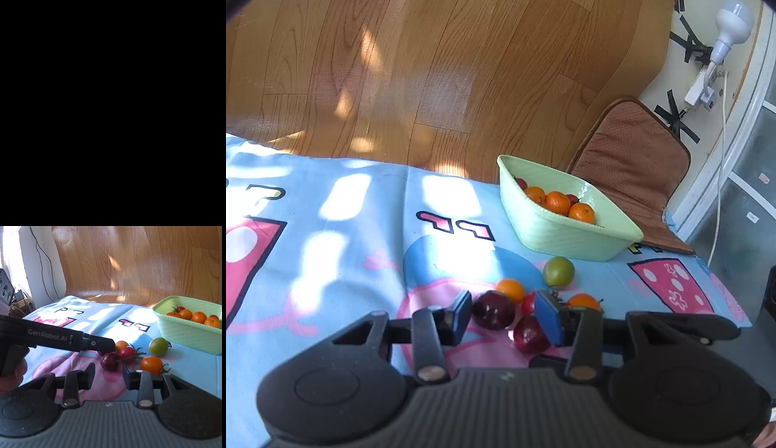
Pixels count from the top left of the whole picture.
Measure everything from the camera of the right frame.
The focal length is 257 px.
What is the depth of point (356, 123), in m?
0.299
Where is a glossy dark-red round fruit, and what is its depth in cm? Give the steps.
Pixel: (493, 309)
Endpoints: (488, 329), (498, 293)
Apparent size = √((498 - 488)² + (329 - 293)²) = 37 px
Real size ≈ 2.5 cm
Distance = focal length · real size / apparent size = 257 · 2.5 / 37 = 17.4 cm
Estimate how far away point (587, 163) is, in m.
0.450
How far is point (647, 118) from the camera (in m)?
0.412
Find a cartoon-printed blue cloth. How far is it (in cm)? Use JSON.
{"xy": [370, 221], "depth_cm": 20.2}
